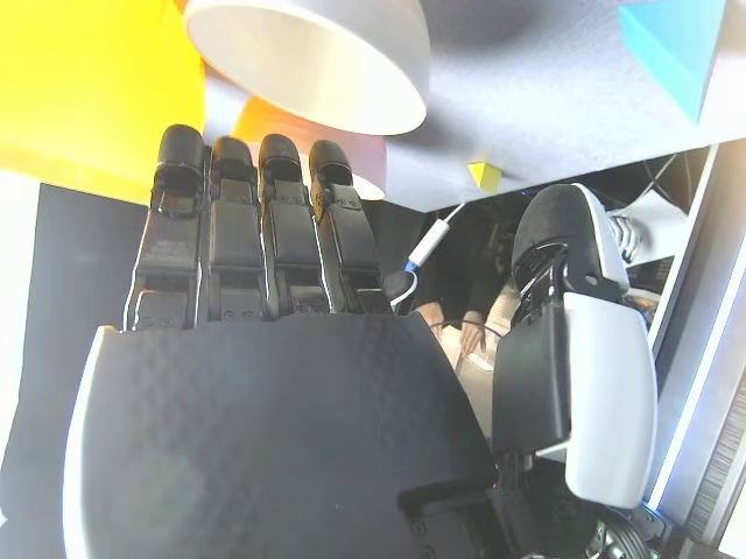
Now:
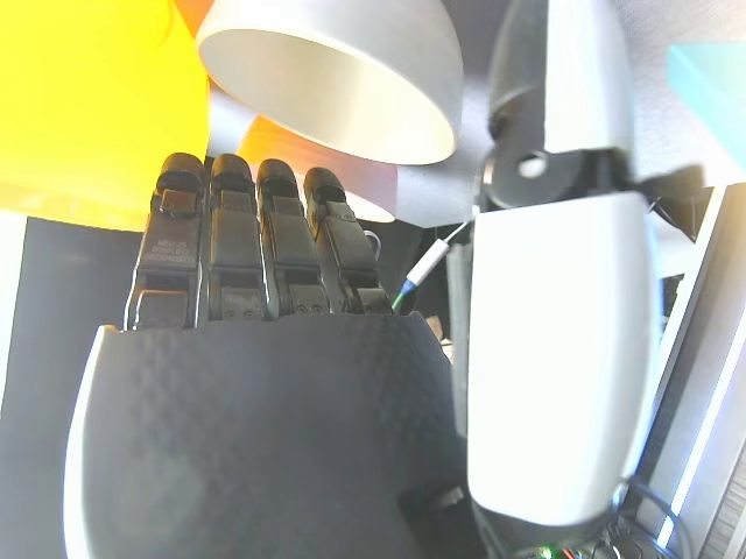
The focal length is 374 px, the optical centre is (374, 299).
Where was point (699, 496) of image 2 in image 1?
[688, 460]
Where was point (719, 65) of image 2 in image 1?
[663, 22]
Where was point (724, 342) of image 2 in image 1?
[712, 310]
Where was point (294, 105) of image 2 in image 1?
[280, 81]
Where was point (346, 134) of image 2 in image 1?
[330, 107]
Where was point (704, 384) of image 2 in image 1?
[693, 352]
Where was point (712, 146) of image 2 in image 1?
[679, 107]
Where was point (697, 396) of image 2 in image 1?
[686, 364]
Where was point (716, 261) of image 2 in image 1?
[705, 232]
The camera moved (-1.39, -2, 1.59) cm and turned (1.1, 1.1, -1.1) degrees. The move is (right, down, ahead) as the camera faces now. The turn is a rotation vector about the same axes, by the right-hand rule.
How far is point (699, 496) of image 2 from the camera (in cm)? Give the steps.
Same point in image 1: (688, 460)
Lens distortion: too large to triangulate
Depth ≈ 35.2 cm
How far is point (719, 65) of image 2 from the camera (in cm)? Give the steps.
Same point in image 1: (663, 22)
Lens distortion: too large to triangulate
Depth ≈ 13.3 cm
